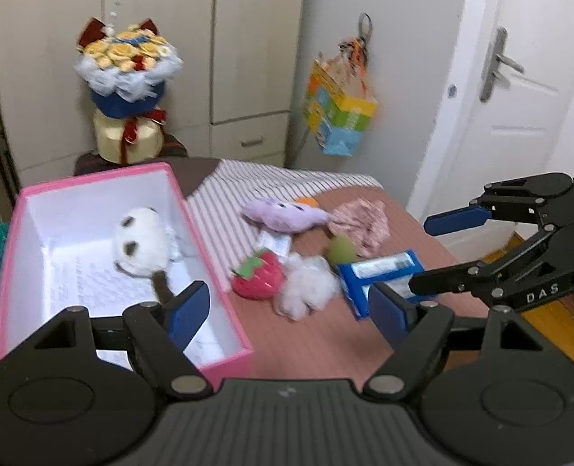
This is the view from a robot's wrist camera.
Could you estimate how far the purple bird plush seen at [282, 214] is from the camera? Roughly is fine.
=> 449 mm
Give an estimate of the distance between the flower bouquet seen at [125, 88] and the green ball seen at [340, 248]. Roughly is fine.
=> 587 mm
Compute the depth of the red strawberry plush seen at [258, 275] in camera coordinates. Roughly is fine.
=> 392 mm
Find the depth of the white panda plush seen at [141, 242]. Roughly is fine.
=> 371 mm
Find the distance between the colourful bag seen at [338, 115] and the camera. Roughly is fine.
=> 899 mm
